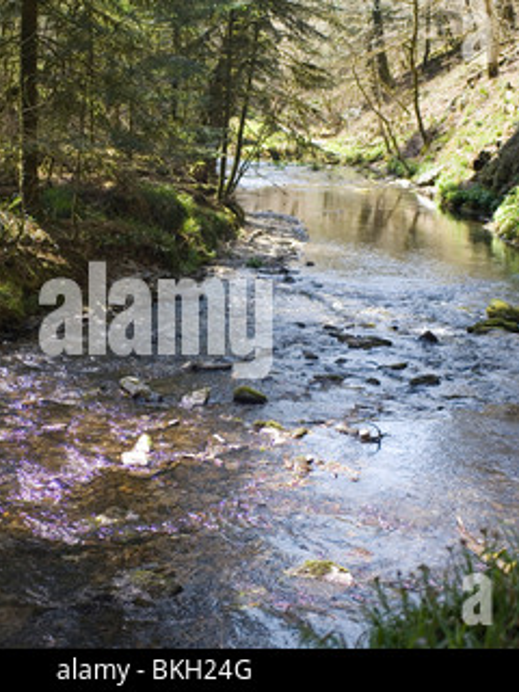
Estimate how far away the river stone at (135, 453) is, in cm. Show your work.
Opposite edges: (122, 464), (150, 437)
Actual size ≈ 38.4 cm
Size in pixels = √((150 − 122)² + (464 − 437)²) = 39 px
Focal length ≈ 700 px
Depth = focal length × actual size ÷ size in pixels = 700 × 38.4 ÷ 39 = 689.2 cm
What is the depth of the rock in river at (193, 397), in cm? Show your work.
Opposite edges: (179, 402), (209, 395)
Actual size ≈ 37.1 cm
Size in pixels = √((209 − 179)² + (402 − 395)²) = 31 px
Depth = focal length × actual size ÷ size in pixels = 700 × 37.1 ÷ 31 = 837.7 cm
